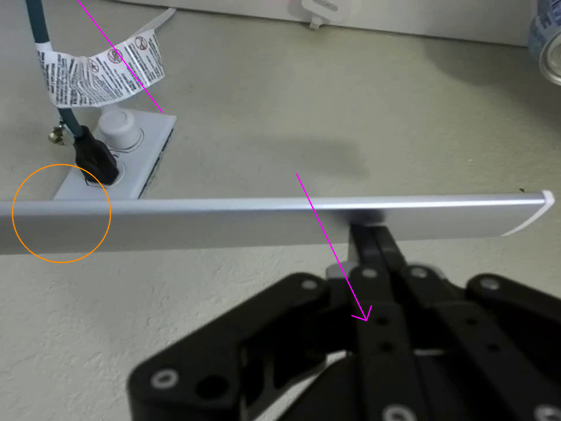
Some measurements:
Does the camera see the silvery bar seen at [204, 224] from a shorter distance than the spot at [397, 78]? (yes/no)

Yes.

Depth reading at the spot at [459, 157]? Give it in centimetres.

The camera is separated from the spot at [459, 157] by 35.1cm.

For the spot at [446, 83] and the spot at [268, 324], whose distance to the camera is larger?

From the camera's viewpoint, the farther of the spot at [446, 83] and the spot at [268, 324] is the spot at [446, 83].

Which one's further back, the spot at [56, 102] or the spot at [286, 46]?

Between the spot at [56, 102] and the spot at [286, 46], the greater distance from the camera belongs to the spot at [286, 46].

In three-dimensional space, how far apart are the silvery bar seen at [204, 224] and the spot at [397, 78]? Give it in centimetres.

Between the silvery bar seen at [204, 224] and the spot at [397, 78], the distance is 30.4cm.

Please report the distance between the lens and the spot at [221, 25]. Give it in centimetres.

From the lens, the spot at [221, 25] is about 46.4cm away.

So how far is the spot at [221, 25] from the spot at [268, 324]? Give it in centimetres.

The distance from the spot at [221, 25] to the spot at [268, 324] is 43.1cm.

